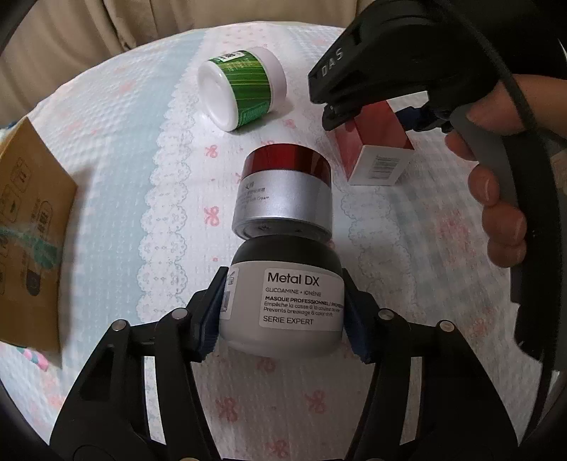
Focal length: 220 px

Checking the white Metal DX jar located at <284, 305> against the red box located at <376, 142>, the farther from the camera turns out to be the red box.
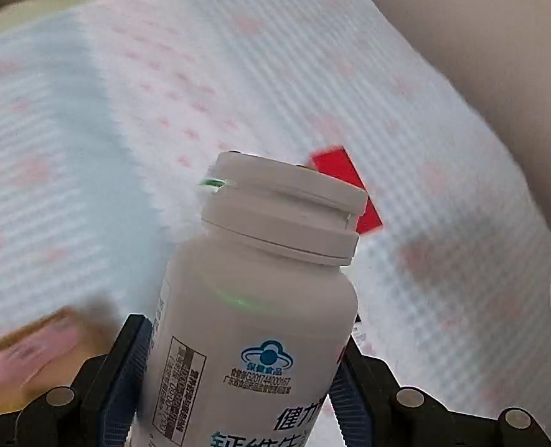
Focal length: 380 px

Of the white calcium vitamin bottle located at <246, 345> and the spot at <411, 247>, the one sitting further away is the spot at <411, 247>.
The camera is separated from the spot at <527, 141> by 559 millimeters.
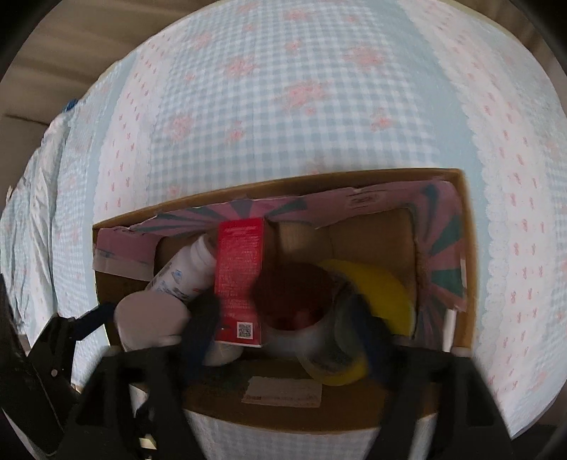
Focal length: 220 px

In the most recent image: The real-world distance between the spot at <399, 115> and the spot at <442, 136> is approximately 52 millimeters.
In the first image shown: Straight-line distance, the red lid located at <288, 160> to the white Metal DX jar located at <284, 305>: 67 millimeters.
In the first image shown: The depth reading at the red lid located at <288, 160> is 104 millimeters.
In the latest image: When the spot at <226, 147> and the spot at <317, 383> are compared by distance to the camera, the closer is the spot at <317, 383>.
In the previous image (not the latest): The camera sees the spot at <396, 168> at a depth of 483 millimeters.
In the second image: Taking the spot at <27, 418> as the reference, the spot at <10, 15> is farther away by 400 millimeters.
